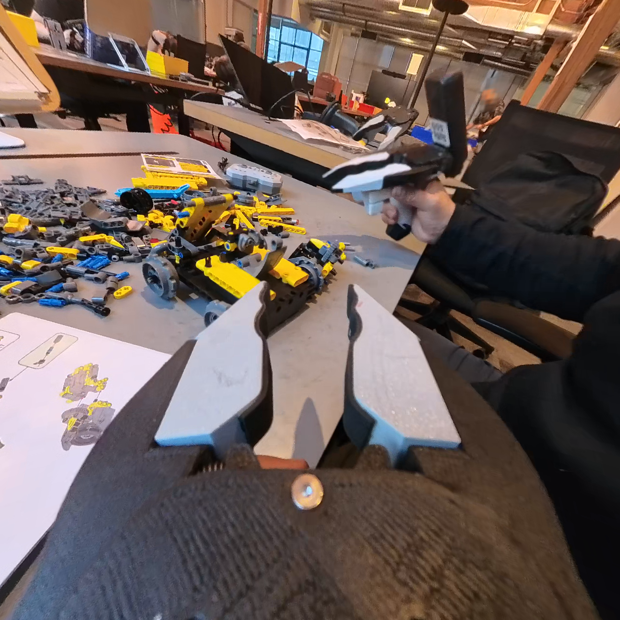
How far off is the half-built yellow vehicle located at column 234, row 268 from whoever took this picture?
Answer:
9.0 in, roughly.
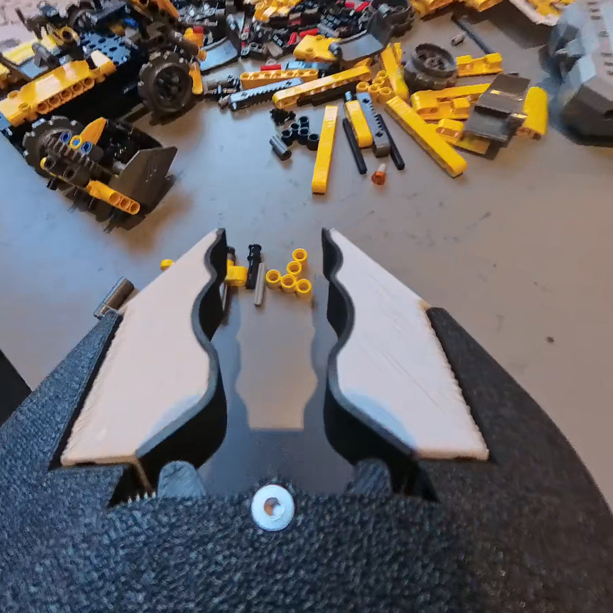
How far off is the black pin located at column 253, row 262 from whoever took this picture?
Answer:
7.5 in, roughly.
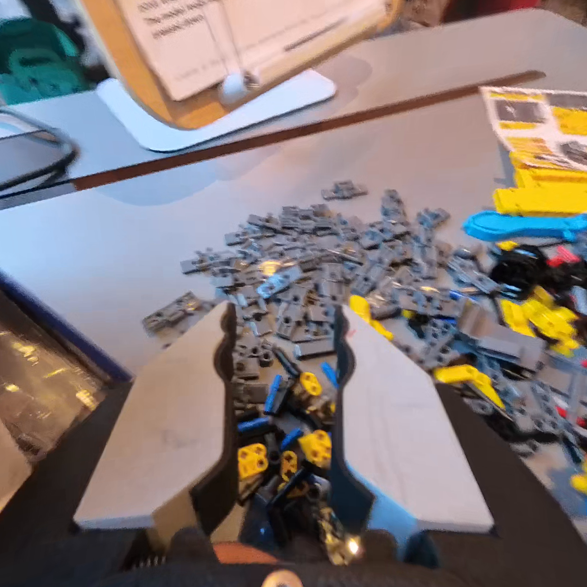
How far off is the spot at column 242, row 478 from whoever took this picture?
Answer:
6.8 in, roughly.
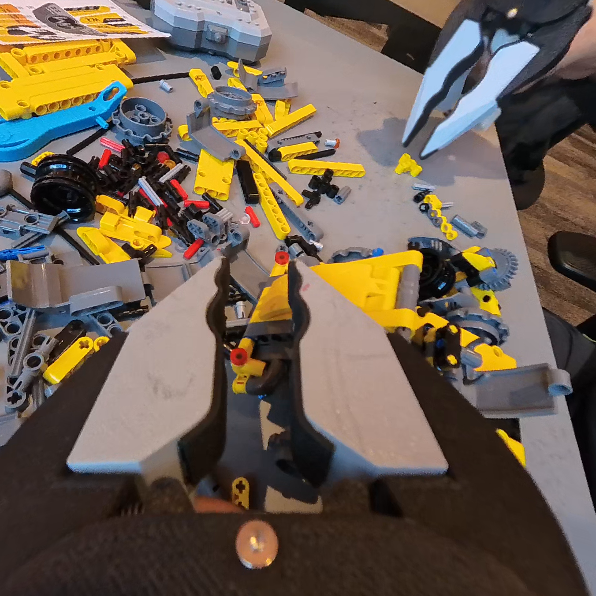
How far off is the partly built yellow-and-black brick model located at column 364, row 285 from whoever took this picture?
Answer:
5.8 in, roughly.
